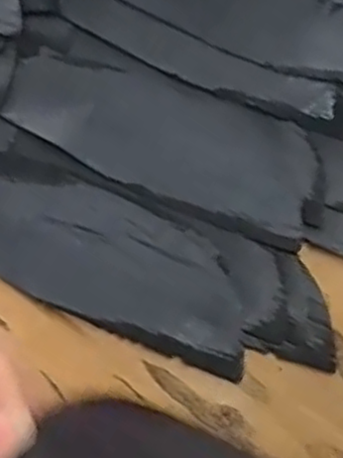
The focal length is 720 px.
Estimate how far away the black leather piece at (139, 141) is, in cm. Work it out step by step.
Endpoints: (13, 75), (312, 197)
Actual size ≈ 12.9 cm
Size in the image = √((312 − 13)² + (197 − 75)²) = 323 px
Depth = focal length × actual size / size in the image = 720 × 12.9 / 323 = 28.8 cm
